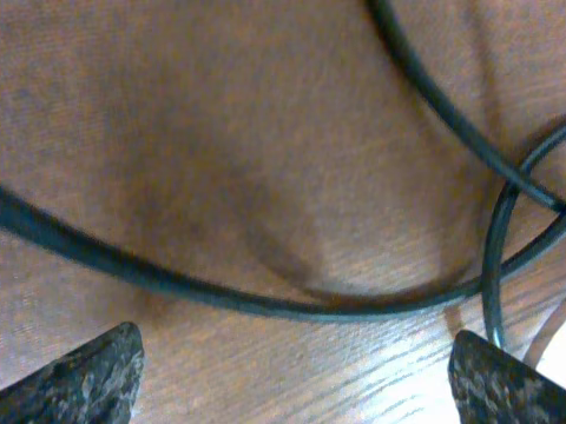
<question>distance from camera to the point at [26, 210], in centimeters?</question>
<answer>10.5 centimeters</answer>
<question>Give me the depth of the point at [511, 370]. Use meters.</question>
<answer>0.071 meters</answer>
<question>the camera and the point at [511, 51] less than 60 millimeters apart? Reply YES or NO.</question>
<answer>NO</answer>
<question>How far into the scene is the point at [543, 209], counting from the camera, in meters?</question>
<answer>0.146 meters</answer>
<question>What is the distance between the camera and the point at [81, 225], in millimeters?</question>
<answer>110 millimeters</answer>
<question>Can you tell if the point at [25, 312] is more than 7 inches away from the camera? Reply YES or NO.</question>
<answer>NO</answer>
